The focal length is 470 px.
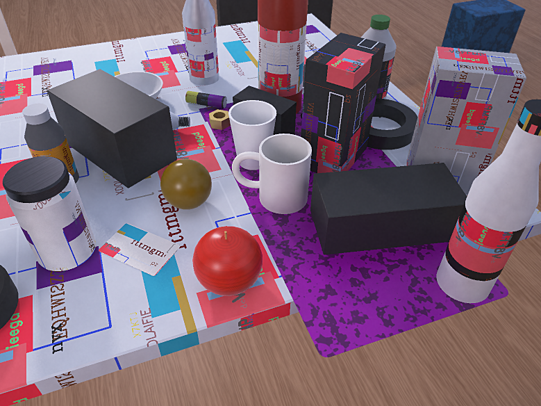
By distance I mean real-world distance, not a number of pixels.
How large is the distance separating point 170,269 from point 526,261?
1501mm

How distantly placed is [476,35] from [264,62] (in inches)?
85.98

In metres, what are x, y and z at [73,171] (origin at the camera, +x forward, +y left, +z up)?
(0.654, 0.277, 0.044)

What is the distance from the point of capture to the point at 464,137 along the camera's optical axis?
1.955ft

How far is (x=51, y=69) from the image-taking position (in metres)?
0.92

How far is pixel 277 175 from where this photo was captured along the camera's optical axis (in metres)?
0.58

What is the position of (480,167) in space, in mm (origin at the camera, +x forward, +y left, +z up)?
(621, -279, 47)

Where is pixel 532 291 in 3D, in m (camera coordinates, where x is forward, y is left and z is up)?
(1.550, -0.868, -0.294)

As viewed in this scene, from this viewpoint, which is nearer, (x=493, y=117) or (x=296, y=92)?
(x=493, y=117)

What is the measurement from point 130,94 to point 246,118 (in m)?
0.17

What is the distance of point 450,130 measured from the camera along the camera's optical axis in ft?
1.95

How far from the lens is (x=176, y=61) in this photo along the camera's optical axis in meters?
0.95

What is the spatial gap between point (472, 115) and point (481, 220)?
0.599 feet

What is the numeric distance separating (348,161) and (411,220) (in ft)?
0.52

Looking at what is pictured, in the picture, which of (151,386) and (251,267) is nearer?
(251,267)

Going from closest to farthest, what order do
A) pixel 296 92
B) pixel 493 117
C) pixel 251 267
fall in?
pixel 251 267 < pixel 493 117 < pixel 296 92

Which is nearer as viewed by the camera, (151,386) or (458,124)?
(458,124)

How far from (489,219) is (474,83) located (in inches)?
7.50

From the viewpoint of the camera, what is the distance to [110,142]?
61.7 centimetres

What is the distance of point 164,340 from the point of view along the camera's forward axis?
1.591 ft

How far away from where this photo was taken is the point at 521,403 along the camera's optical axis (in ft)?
4.18

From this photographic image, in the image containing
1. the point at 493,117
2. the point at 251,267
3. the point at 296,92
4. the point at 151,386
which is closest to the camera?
the point at 251,267

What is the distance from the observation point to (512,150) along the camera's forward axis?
1.342ft
